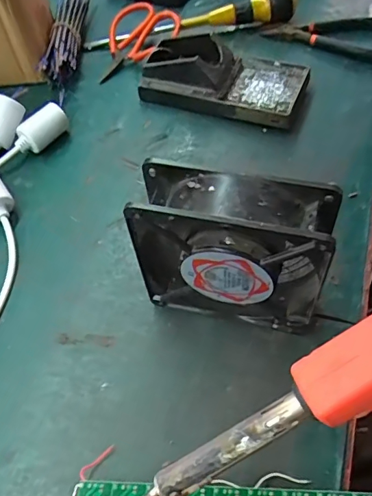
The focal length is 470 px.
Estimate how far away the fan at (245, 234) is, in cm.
31.0
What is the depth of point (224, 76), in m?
0.441
